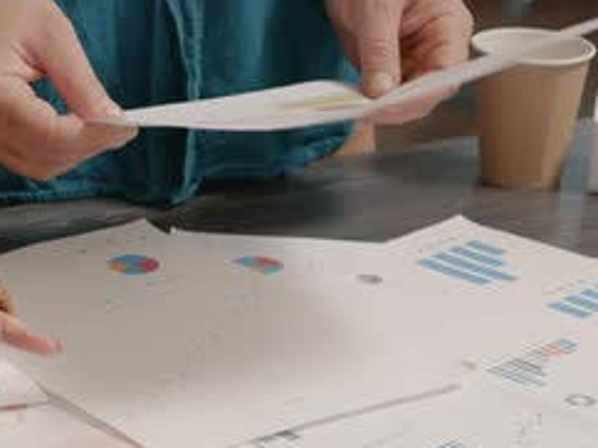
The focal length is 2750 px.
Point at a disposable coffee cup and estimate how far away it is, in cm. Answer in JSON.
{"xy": [530, 110], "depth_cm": 160.9}
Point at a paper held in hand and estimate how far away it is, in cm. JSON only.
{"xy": [342, 95], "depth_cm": 147.6}
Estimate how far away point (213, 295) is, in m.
1.433
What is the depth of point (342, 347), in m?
1.357
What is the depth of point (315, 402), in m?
1.291
